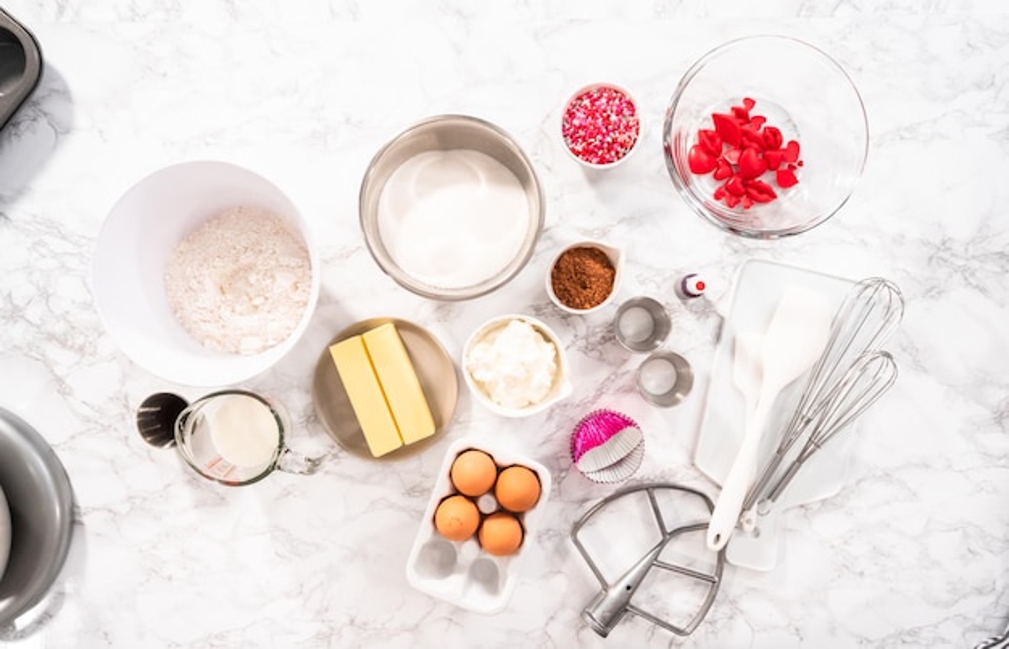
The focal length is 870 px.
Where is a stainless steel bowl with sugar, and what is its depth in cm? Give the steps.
Position in the image: (452, 208)
Edge pixels: (439, 298), (463, 116)
Span in pixels = sqrt((463 - 439)**2 + (298 - 116)**2) = 184 px
Real span ~ 18.1 cm
Depth = focal length * real span / span in pixels = 870 * 18.1 / 184 = 85.6 cm
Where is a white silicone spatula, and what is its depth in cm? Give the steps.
Position in the image: (779, 371)
Edge pixels: (711, 548), (811, 293)
Span in pixels = sqrt((811 - 711)**2 + (548 - 293)**2) = 274 px
Real span ~ 27.4 cm
Depth = focal length * real span / span in pixels = 870 * 27.4 / 274 = 87.0 cm
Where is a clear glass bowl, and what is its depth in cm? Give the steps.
Position in the image: (787, 108)
Edge pixels: (695, 63), (847, 198)
Span in pixels = sqrt((847 - 695)**2 + (198 - 63)**2) = 203 px
Real span ~ 20.9 cm
Depth = focal length * real span / span in pixels = 870 * 20.9 / 203 = 89.6 cm
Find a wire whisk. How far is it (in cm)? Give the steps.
Position in the image: (834, 367)
Edge pixels: (743, 525), (892, 284)
Span in pixels = sqrt((892 - 743)**2 + (525 - 284)**2) = 283 px
Real span ~ 29.5 cm
Depth = focal length * real span / span in pixels = 870 * 29.5 / 283 = 90.7 cm
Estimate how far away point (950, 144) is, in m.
0.910
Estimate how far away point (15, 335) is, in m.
0.897
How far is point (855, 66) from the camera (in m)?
0.904
